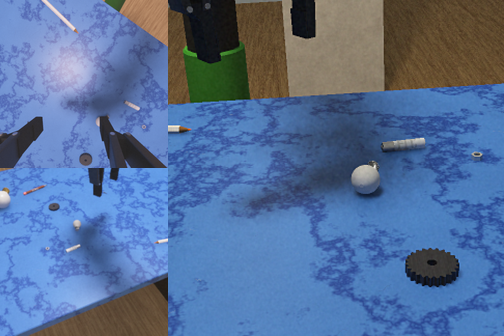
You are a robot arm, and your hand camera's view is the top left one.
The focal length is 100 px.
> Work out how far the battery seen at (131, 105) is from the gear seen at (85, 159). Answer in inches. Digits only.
8.6
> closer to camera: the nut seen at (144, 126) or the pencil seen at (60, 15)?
pencil
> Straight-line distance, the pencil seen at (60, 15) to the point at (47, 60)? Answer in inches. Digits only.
4.6
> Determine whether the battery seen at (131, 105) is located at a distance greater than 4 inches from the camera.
yes
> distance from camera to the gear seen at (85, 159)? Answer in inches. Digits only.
11.9
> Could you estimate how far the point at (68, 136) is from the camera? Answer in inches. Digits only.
11.6
